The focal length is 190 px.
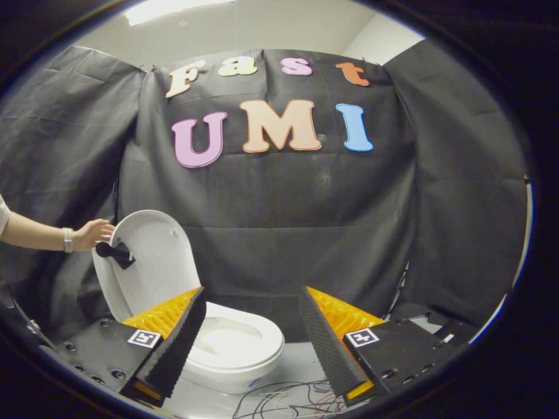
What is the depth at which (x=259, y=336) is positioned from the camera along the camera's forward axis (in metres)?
0.423

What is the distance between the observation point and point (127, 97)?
66.4 cm

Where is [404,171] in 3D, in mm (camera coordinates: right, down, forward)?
(654, -226, 813)

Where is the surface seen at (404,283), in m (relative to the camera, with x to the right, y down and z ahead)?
(0.684, 0.436, 0.783)

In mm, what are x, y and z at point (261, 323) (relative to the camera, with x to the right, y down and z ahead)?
(-42, 365, 443)

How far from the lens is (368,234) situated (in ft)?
2.687

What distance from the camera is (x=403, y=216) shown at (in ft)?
2.637

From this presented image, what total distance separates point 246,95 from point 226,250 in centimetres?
84.8

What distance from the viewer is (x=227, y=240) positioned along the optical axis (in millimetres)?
809

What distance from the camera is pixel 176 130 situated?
0.789 m

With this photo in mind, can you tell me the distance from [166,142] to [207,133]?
0.242 meters

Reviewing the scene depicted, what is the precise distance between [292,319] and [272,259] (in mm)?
392

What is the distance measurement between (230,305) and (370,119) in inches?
50.91

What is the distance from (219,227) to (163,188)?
37.1 cm

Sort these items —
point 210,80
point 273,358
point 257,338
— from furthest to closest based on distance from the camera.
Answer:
point 210,80 > point 257,338 > point 273,358

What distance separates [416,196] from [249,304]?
104.7 cm

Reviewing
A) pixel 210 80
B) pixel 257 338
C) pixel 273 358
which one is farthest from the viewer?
pixel 210 80

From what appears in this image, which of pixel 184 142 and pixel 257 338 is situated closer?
pixel 257 338

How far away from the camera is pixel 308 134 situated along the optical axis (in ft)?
2.536

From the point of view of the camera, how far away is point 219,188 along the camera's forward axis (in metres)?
0.805

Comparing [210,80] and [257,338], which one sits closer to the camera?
[257,338]

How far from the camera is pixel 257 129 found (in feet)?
2.498
